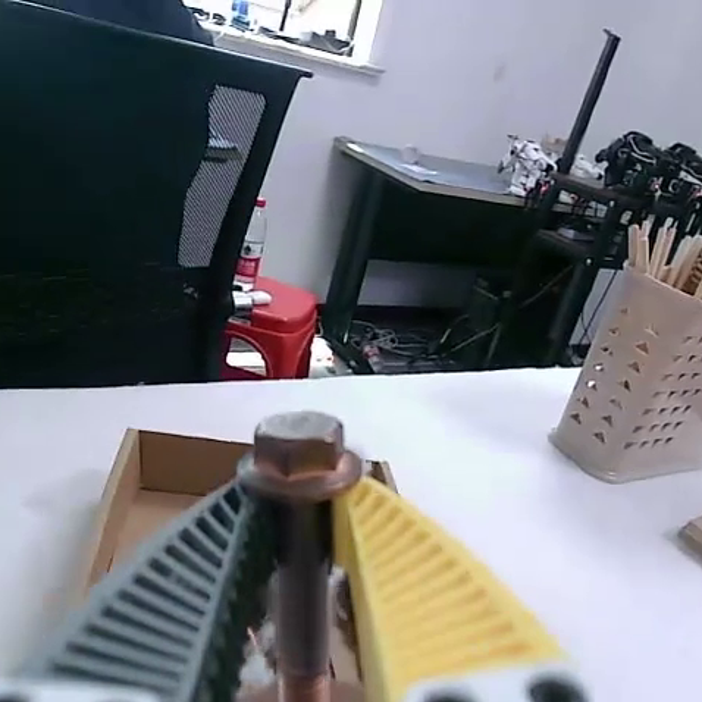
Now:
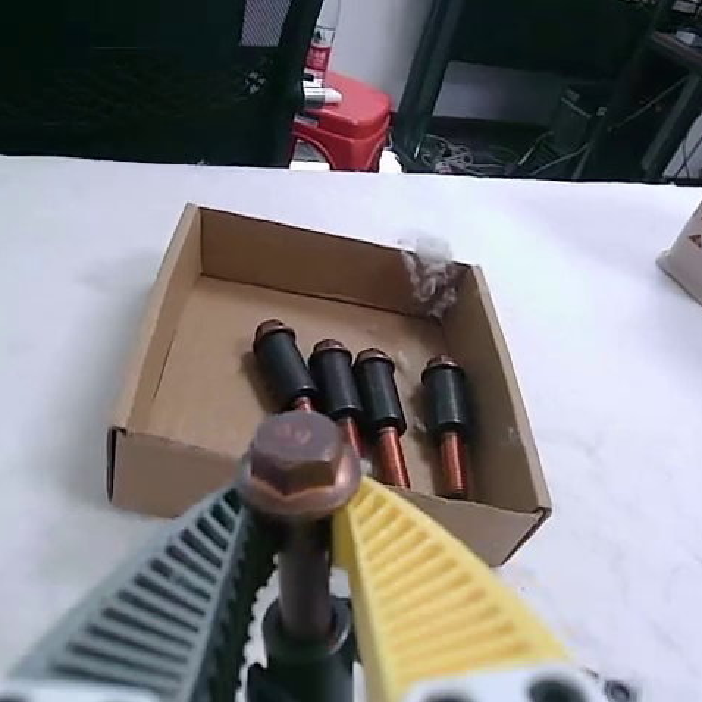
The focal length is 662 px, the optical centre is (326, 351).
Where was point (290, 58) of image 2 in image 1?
[220, 274]
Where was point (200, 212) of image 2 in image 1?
[139, 434]
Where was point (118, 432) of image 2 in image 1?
hidden
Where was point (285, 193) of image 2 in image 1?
[215, 406]
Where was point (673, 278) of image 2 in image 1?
[563, 452]
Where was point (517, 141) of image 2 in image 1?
[437, 323]
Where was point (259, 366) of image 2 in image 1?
hidden
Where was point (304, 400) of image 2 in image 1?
hidden
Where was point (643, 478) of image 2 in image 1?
hidden
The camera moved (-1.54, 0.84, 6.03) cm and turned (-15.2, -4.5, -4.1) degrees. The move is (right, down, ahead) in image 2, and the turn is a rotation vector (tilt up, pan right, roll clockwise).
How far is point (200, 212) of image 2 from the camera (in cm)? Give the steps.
Match in image 1: (139, 434)
Lens distortion: small
With the camera's turn undone = (139, 434) rotated by (15.2, 4.5, 4.1) degrees = (194, 246)
Shift in y = 246 - 212 = 34 px
Pixels from centre = 246 - 351 = -105 px
Depth = (focal length × move down - pixels from centre × move ahead) / shift = (662 × 0.84 - (-105) × 6.03) / 34 = (556.08 - (-633.15)) / 34 = 1189.23 / 34 = 35.0 cm
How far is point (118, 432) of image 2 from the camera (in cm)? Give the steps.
Match in image 1: hidden, so can't triangulate
Estimated depth ≈ 22.9 cm
